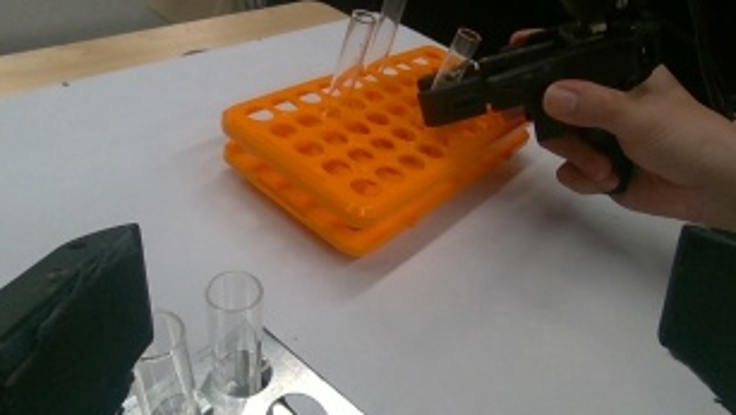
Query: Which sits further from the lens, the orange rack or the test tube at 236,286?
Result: It would be the orange rack.
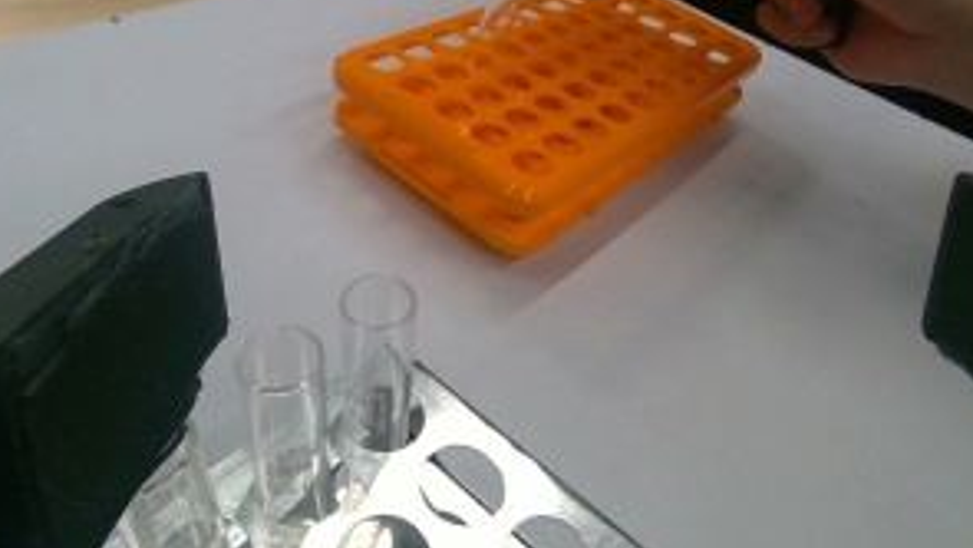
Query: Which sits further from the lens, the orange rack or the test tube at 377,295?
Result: It would be the orange rack.
